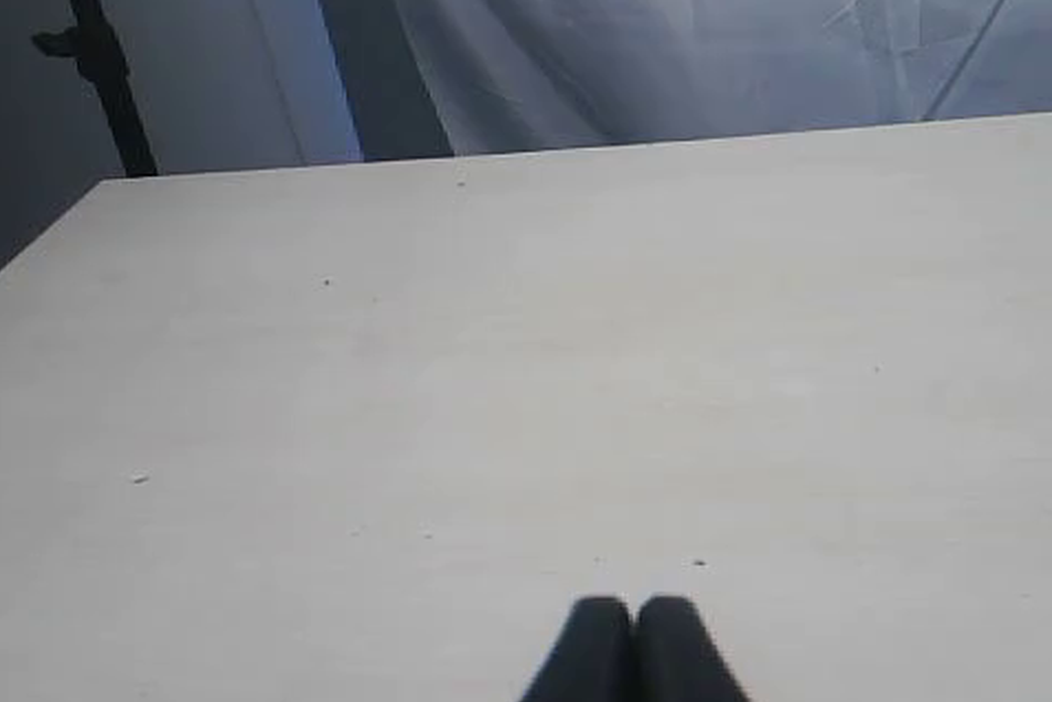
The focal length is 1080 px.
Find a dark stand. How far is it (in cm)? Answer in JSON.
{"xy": [91, 40], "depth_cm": 77.4}
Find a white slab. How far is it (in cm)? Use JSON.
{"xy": [287, 444], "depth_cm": 45.4}
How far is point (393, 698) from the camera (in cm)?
33.8
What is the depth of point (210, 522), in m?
0.417
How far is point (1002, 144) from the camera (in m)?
0.629
